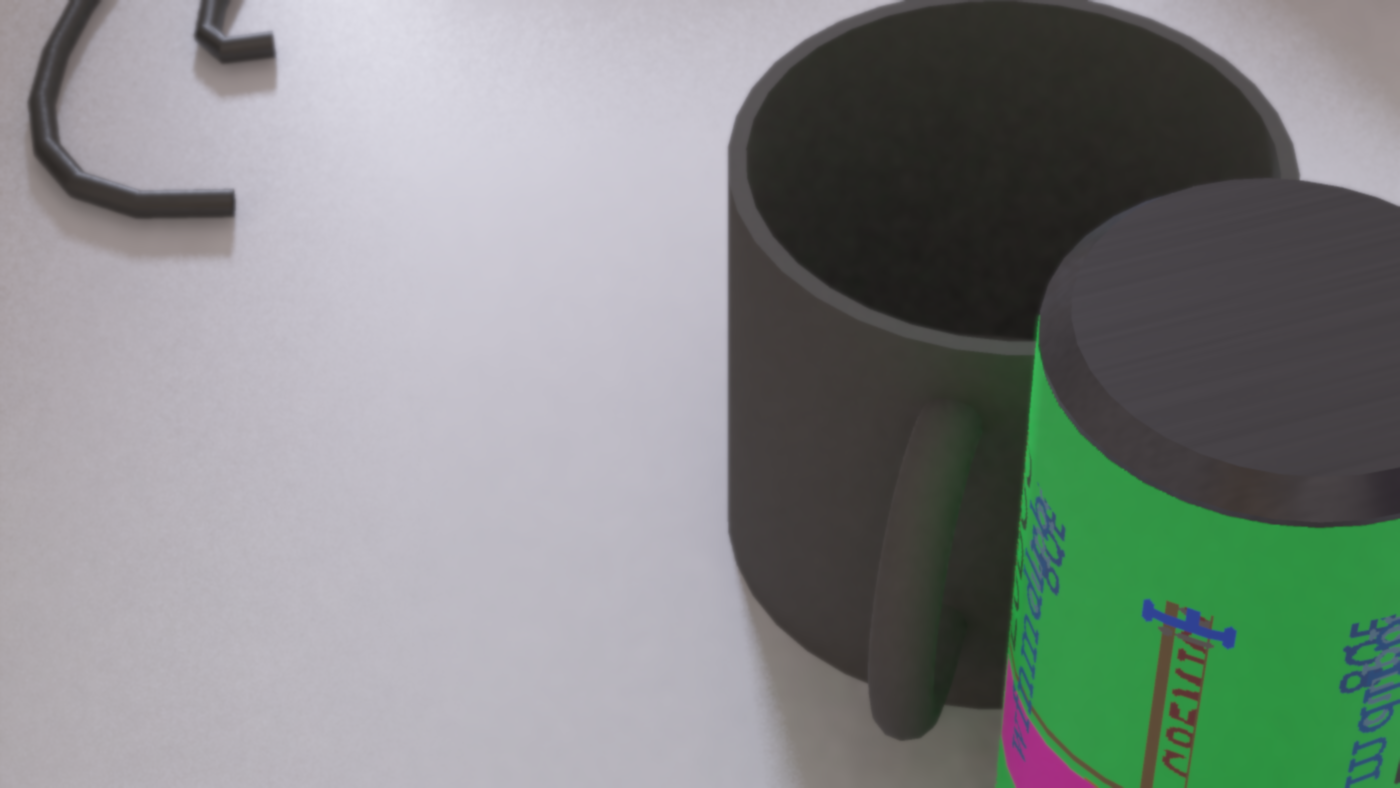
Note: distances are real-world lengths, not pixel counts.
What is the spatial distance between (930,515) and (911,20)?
0.107 m

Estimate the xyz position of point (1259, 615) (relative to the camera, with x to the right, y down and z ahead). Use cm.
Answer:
(7.2, 2.8, 40.7)

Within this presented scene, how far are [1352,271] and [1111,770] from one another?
7.7 centimetres

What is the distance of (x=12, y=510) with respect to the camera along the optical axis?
0.562 m

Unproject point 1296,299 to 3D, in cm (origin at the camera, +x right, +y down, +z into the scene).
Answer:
(7.9, -1.2, 41.8)

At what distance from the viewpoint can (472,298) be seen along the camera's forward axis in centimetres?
60.2

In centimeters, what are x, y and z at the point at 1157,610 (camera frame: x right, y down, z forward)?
(6.0, 2.8, 41.3)

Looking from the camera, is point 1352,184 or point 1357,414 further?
point 1352,184

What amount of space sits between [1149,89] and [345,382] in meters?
0.158

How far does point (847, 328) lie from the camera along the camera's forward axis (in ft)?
1.575

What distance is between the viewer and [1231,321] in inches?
16.34

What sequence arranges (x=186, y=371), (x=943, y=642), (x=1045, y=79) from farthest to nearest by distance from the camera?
(x=186, y=371) > (x=1045, y=79) > (x=943, y=642)

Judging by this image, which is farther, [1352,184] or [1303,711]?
[1352,184]

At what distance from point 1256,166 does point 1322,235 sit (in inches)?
3.62

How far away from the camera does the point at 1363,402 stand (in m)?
0.404

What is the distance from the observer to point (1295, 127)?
2.092ft

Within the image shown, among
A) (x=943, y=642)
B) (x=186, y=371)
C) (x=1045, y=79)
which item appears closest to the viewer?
(x=943, y=642)

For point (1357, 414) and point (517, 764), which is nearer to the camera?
point (1357, 414)

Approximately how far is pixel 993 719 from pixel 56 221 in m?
0.216

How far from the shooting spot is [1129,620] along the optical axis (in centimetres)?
41.8

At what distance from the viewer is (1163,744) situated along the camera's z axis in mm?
429

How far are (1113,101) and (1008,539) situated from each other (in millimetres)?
88

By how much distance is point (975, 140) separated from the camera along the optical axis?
1.823 feet
